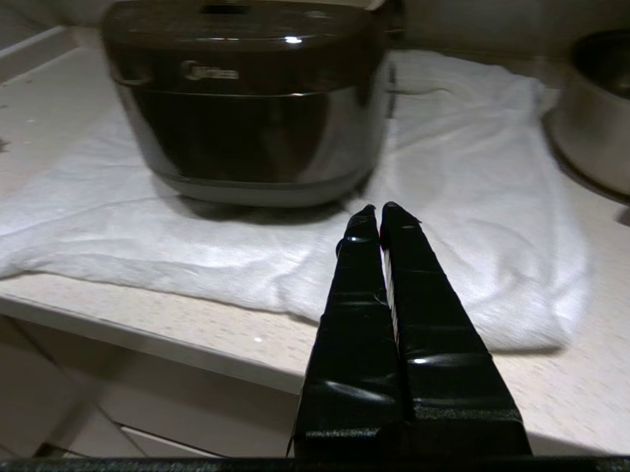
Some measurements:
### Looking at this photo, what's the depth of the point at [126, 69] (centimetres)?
35.4 cm

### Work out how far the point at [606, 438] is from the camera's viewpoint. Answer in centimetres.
27.3 cm

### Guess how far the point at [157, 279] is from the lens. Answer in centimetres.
40.9 cm

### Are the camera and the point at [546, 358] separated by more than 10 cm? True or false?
true

